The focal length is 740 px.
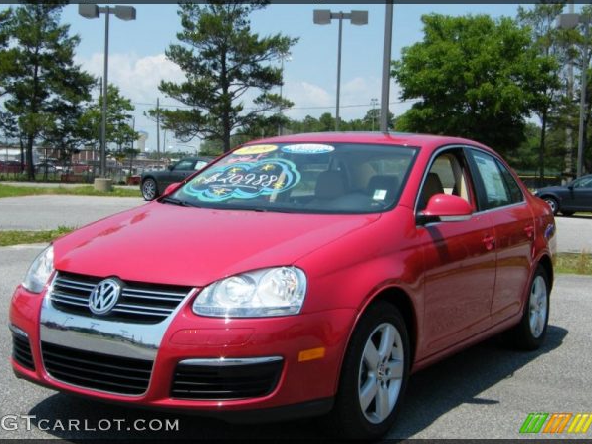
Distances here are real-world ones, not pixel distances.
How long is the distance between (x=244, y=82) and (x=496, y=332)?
42.1m

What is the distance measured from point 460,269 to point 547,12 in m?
59.9

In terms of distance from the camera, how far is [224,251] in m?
3.63

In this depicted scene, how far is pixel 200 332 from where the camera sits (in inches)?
129

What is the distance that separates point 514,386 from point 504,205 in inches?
55.0

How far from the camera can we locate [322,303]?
11.3 ft

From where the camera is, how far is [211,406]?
10.8 ft

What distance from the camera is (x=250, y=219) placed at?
4167mm

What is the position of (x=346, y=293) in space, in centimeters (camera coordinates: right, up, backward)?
(24, -34, -357)

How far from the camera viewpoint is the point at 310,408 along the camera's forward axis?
343 centimetres

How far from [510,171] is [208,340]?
3.74 metres

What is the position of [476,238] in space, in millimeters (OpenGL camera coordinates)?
(1195, -109, -4897)

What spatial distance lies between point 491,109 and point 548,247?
4281 cm

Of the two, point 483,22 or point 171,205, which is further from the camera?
point 483,22

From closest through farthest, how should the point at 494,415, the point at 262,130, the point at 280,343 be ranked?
the point at 280,343 → the point at 494,415 → the point at 262,130

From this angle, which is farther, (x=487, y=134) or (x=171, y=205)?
(x=487, y=134)

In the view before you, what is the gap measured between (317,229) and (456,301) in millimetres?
1231

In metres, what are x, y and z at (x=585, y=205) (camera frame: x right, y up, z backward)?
(9.63, 0.55, -24.50)

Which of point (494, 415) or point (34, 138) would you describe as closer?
point (494, 415)

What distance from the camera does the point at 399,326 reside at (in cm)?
398

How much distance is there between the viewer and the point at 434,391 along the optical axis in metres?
4.85

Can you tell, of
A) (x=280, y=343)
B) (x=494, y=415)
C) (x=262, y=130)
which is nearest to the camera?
(x=280, y=343)

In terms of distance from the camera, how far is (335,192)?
460cm
